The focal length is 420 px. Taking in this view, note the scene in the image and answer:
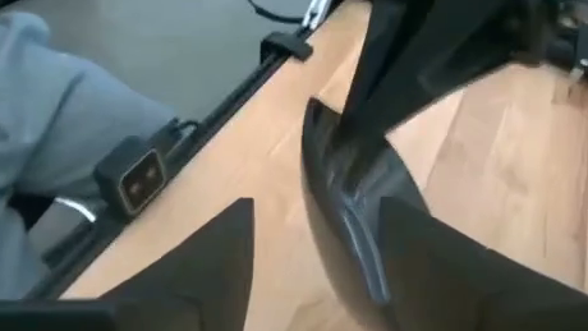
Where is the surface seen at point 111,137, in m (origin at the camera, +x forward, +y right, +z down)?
(0.569, -0.255, -0.040)

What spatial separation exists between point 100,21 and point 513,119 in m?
1.917

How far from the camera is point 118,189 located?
30.0cm

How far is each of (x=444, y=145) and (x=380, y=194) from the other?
29.0 centimetres

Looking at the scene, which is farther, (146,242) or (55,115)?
(55,115)

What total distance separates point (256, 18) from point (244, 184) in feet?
5.803

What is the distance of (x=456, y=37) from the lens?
0.139 m

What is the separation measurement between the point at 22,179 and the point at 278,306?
44.0 centimetres

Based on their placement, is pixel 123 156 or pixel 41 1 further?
pixel 41 1

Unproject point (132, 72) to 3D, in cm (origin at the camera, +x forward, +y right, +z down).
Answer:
(165.0, -66.0, -38.1)

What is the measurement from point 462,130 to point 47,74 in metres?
0.535

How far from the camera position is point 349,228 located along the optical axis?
0.433 feet

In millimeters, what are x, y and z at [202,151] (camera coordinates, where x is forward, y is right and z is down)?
(386, -86, -14)

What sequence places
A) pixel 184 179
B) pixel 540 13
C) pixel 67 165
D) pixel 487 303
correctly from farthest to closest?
pixel 67 165 > pixel 184 179 > pixel 540 13 > pixel 487 303

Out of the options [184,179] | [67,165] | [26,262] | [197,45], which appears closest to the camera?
[184,179]

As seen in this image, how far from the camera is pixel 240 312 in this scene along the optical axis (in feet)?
0.288

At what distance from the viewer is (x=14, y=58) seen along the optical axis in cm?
53.9

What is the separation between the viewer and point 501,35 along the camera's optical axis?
0.498 ft

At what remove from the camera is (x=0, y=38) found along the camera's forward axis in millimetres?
552

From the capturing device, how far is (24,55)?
1.829 ft

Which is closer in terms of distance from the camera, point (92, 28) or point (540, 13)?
point (540, 13)

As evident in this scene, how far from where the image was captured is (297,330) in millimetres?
294

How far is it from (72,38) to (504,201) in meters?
1.904
